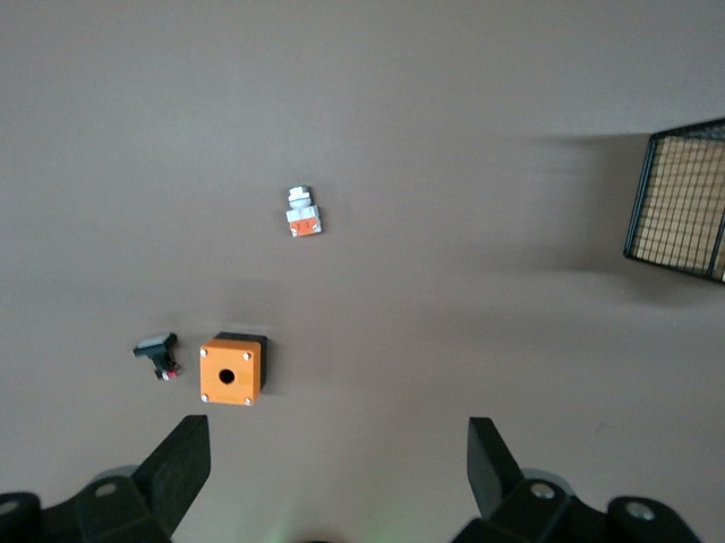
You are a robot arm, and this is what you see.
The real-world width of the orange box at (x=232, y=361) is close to 9 cm.
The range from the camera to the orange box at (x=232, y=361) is 57 cm.
